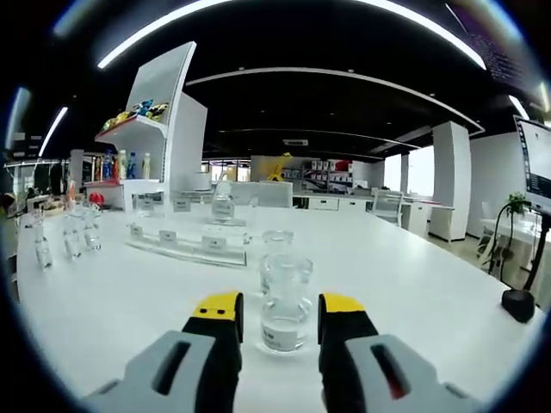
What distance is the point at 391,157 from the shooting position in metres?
4.96

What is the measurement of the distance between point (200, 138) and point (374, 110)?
3809mm

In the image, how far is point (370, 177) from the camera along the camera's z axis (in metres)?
5.31

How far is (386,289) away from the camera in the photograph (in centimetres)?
23.2

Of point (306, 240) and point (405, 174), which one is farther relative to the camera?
point (405, 174)

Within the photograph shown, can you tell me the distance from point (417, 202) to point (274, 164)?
2304mm

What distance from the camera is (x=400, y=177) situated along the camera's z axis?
4770 mm

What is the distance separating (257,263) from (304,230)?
0.980 feet

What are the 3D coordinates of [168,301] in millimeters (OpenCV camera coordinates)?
(-149, 123, 177)

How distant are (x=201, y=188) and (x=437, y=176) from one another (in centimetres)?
481.2

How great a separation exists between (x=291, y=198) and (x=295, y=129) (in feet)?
14.03

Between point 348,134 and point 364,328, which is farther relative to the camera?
point 348,134

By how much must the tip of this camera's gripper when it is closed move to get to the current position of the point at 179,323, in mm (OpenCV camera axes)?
(-125, 74, 17)

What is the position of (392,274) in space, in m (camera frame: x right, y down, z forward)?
(0.207, 0.127, 0.282)

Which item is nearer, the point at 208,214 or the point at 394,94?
the point at 208,214

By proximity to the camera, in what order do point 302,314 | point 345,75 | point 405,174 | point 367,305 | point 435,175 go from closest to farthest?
point 302,314 → point 367,305 → point 345,75 → point 435,175 → point 405,174

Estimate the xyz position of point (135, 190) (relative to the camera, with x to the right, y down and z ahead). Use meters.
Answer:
(-0.817, -0.091, 0.760)

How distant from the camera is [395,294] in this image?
0.21 metres

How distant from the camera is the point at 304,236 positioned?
53.2 centimetres

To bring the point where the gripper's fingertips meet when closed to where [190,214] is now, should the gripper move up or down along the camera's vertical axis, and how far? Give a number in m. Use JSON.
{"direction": "up", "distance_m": 0.039}

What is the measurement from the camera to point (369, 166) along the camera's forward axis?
5291 millimetres

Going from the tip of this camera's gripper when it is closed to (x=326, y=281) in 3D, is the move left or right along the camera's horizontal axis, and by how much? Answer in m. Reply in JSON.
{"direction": "right", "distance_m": 0.060}

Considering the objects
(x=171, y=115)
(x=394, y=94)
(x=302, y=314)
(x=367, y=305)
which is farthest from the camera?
(x=394, y=94)

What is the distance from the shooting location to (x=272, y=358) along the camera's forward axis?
0.398 feet

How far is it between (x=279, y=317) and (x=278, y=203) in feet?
3.44

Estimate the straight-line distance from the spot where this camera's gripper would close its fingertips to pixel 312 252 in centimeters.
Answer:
28.6

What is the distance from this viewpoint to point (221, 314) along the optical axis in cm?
7.5
